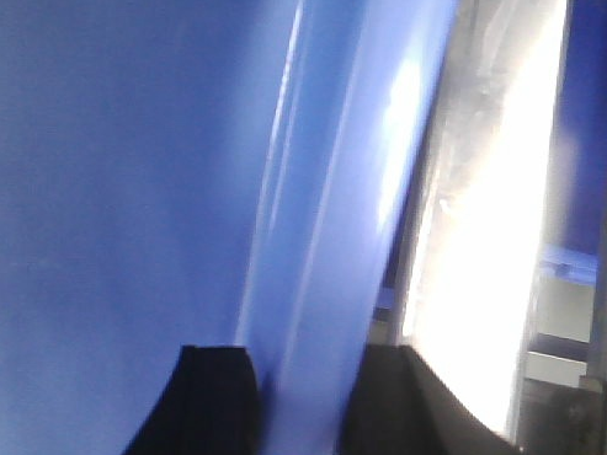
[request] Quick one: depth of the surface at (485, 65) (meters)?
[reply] roughly 0.195 meters
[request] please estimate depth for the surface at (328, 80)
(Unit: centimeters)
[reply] roughly 13.2 centimeters
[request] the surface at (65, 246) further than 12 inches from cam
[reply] no
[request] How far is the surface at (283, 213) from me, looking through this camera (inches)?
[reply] roughly 6.1 inches
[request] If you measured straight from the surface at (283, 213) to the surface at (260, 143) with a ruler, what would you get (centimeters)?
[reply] roughly 2.3 centimeters
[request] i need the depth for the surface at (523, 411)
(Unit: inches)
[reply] roughly 8.1 inches
